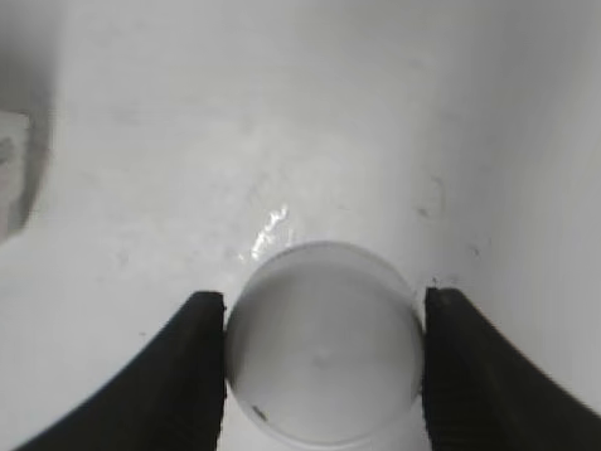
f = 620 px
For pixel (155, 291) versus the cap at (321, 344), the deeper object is pixel (155, 291).
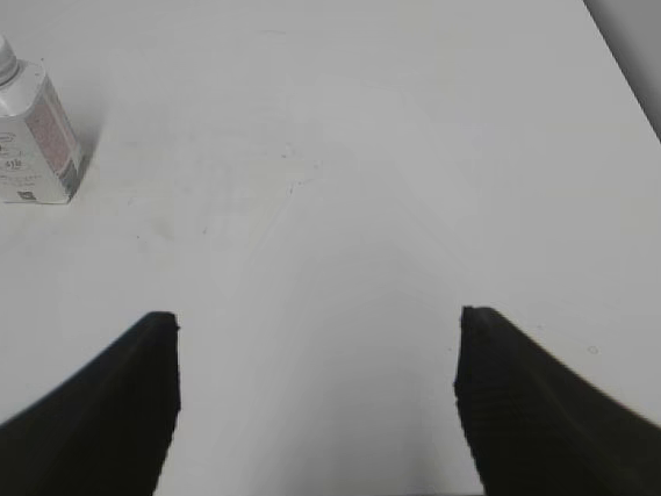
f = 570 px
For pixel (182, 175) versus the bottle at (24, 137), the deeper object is pixel (182, 175).
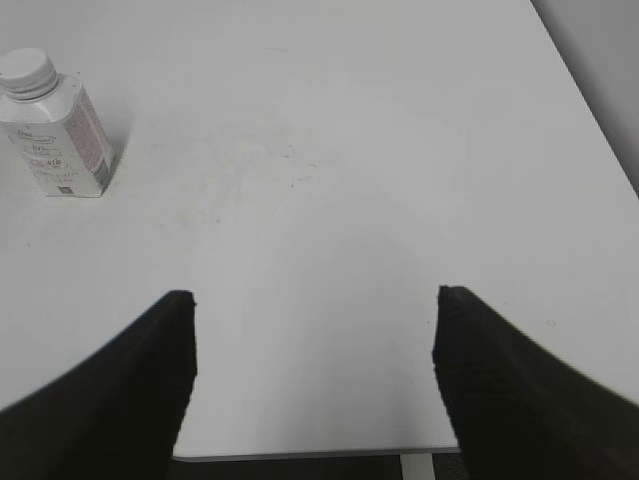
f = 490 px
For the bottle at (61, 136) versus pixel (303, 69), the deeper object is pixel (303, 69).
